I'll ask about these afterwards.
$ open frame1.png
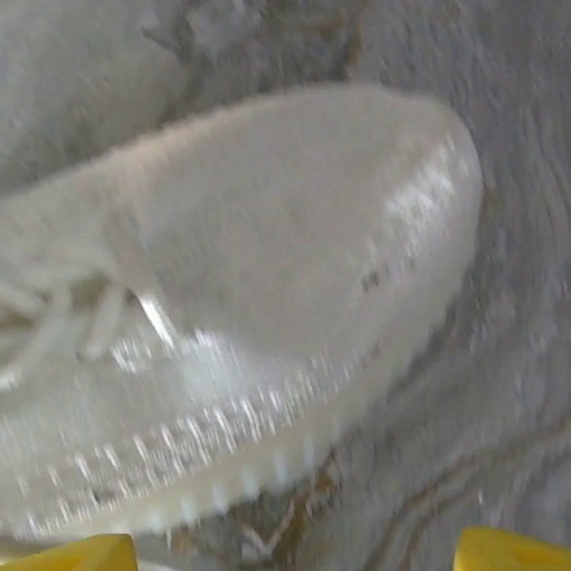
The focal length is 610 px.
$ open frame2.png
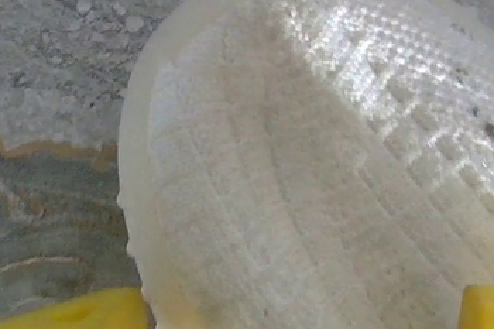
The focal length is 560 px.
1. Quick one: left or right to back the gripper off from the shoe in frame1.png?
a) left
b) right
b
